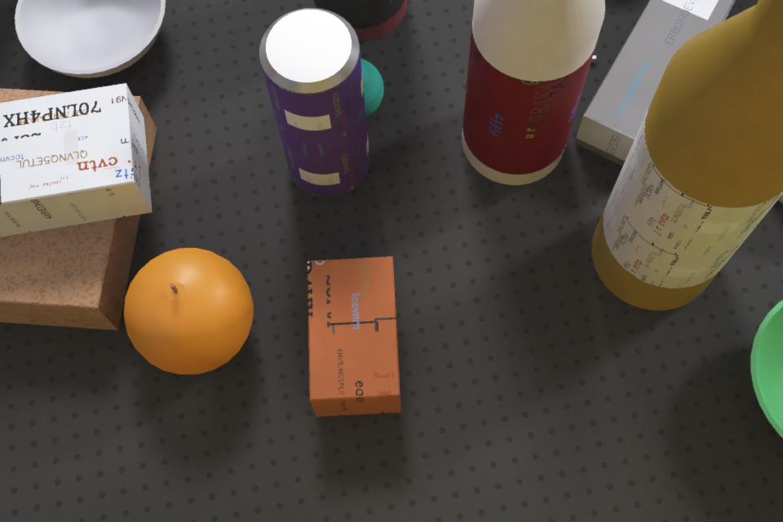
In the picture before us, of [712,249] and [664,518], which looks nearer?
[712,249]

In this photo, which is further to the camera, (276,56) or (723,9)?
(723,9)

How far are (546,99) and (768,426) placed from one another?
0.231 metres

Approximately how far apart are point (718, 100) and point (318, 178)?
10.38 inches

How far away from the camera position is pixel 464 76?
2.150 ft

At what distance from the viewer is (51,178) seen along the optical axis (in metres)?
0.540

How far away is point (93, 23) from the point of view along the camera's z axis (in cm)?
67.3

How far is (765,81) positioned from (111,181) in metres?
0.341

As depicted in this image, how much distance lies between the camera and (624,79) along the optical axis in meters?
0.609

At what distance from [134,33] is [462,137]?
23.9 centimetres

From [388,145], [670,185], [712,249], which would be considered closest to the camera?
[670,185]

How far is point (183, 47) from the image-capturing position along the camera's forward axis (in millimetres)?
669

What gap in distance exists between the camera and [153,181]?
2.072 ft

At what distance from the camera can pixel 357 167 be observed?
60.1 centimetres

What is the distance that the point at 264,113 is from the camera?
0.648 m

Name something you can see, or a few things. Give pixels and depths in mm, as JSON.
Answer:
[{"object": "bowl", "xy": [88, 33], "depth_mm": 670}]

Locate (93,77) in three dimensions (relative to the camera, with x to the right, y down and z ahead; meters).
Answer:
(-0.196, -0.121, 0.637)

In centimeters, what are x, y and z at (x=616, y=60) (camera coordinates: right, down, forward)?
(14.2, -12.7, 61.4)
